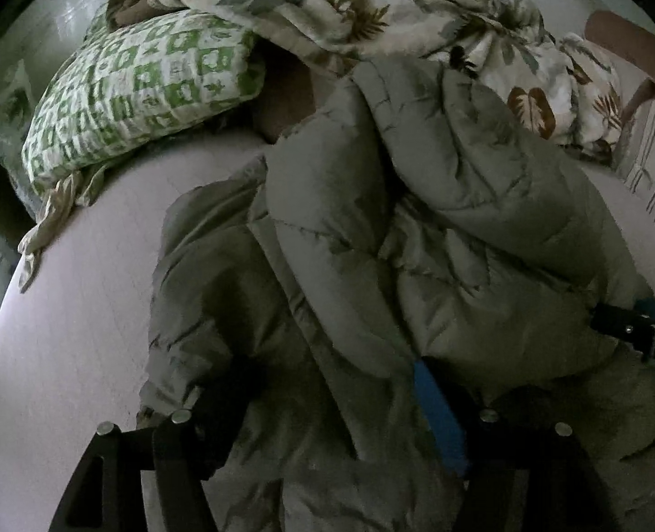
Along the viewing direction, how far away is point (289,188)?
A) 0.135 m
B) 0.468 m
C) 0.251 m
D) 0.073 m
A)
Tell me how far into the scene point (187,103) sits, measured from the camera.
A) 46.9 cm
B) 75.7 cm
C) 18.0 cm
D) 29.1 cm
D)
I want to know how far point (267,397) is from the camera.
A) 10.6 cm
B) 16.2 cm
A)
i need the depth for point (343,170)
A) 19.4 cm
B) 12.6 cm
B)
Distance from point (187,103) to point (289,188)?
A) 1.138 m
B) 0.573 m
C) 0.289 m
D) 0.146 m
C)
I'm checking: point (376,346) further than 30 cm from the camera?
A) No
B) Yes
A)
